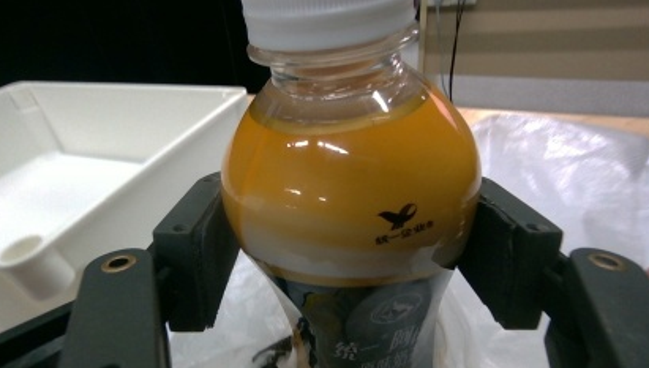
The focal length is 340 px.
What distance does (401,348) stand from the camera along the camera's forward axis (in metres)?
0.086

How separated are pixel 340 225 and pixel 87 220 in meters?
0.152

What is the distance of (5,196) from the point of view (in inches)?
13.19

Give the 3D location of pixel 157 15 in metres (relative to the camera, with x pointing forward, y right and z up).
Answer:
(1.370, -0.675, 0.682)

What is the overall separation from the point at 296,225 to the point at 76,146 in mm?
426

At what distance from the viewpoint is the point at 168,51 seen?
1.447 meters

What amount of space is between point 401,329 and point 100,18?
1.513 metres

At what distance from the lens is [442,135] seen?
0.221ft

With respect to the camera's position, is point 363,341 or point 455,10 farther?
point 455,10

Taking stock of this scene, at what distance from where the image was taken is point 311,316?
7.8 cm

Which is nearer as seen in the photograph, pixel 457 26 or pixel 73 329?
pixel 73 329

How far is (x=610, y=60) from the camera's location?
118.2 cm

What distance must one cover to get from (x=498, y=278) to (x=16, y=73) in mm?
1377

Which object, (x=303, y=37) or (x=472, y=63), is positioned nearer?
(x=303, y=37)

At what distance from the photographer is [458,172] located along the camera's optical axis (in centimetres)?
6.8

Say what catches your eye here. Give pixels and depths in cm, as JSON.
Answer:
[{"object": "orange drink bottle", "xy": [351, 190], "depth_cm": 6.2}]

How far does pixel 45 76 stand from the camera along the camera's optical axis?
107.5cm

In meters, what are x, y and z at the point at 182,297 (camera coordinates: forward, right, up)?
(0.074, -0.031, -0.025)
